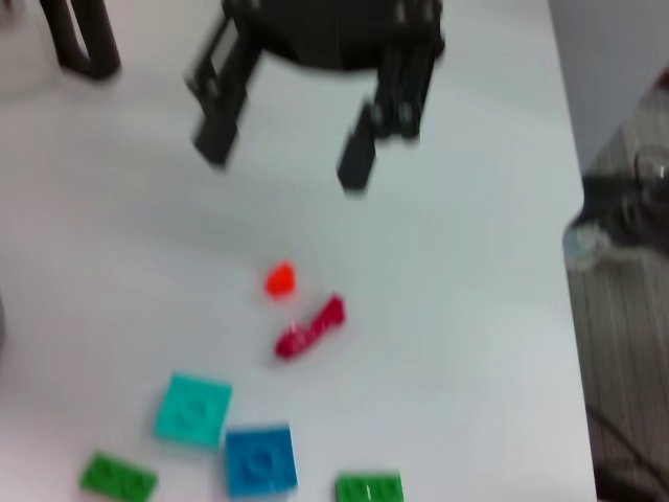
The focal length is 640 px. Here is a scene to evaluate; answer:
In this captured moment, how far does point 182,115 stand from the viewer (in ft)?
1.494

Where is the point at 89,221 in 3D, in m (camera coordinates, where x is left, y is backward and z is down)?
(0.141, -0.379, -0.020)

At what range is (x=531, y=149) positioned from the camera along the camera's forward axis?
1.703ft

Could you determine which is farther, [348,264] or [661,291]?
[661,291]

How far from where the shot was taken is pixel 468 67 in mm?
577

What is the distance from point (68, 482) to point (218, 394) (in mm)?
76

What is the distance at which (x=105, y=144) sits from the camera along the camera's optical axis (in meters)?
0.422

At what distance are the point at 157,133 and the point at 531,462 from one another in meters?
0.312

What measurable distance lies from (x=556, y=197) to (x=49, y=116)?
366 mm

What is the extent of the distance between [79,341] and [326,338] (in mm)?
130

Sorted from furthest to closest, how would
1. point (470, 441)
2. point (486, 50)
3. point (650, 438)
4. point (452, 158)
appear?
point (650, 438) > point (486, 50) > point (452, 158) > point (470, 441)

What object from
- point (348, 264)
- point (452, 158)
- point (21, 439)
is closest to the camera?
point (21, 439)

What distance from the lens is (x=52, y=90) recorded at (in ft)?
1.455

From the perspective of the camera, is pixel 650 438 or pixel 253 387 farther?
pixel 650 438

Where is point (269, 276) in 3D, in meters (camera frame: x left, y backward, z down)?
(0.034, -0.366, 0.012)

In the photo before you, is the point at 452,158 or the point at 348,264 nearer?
the point at 348,264

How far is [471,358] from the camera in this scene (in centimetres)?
37.3

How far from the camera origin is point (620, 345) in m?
1.395

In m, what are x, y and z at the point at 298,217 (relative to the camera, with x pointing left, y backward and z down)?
(0.019, -0.416, -0.025)

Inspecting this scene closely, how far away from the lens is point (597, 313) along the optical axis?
4.735 ft

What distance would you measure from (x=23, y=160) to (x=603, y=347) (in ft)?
4.207

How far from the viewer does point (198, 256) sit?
14.90 inches

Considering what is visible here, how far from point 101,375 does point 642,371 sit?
131.7 centimetres
